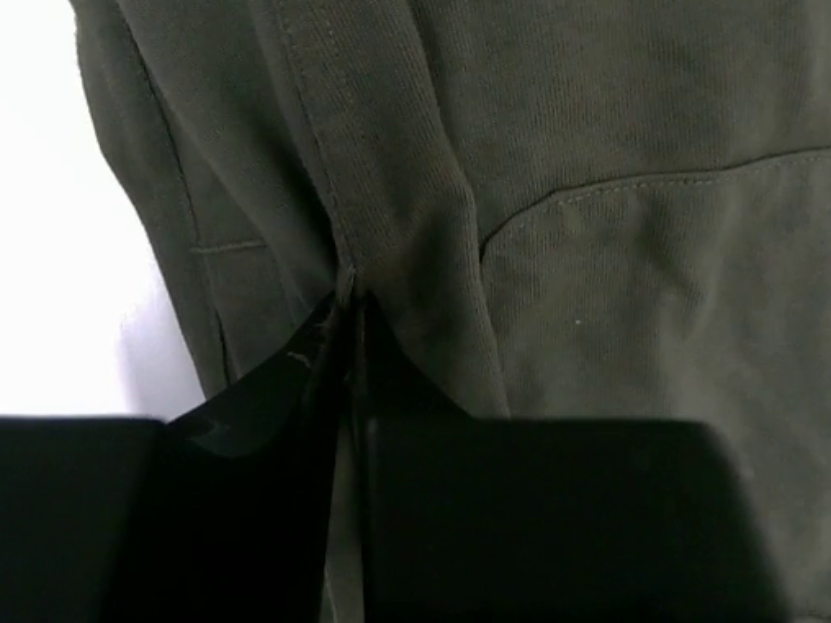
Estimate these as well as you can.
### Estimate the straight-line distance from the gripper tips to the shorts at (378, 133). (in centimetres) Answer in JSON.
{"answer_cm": 4.5}

